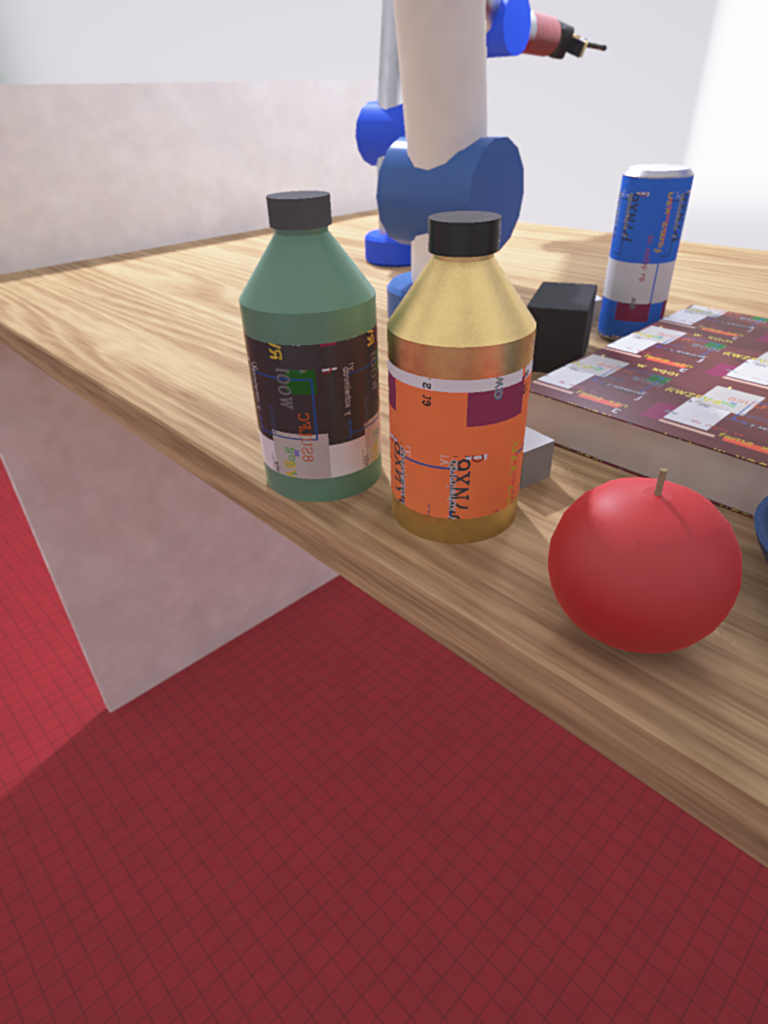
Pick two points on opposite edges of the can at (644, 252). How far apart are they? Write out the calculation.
Actual span ~ 5.1 cm
Edge pixels: (611, 247), (675, 258)
Apparent span = sqrt((675 - 611)**2 + (258 - 247)**2) = 65 px
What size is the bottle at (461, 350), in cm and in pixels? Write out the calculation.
Actual span ~ 14.9 cm
Edge pixels: (461, 211), (461, 543)
Apparent span = 543 - 211 = 332 px
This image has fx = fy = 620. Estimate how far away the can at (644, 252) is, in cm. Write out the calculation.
Distance = focal length * actual span / apparent span = 620 * 5.1 / 65 = 48.6 cm
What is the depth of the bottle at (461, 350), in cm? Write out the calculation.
Distance = focal length * actual span / apparent span = 620 * 14.9 / 332 = 27.8 cm
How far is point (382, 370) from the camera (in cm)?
50.8
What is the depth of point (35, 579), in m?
1.64
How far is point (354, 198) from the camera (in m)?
1.21
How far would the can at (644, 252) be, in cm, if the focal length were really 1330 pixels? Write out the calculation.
Distance = focal length * actual span / apparent span = 1330 * 5.1 / 65 = 104.4 cm
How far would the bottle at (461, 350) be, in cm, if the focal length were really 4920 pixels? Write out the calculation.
Distance = focal length * actual span / apparent span = 4920 * 14.9 / 332 = 220.8 cm
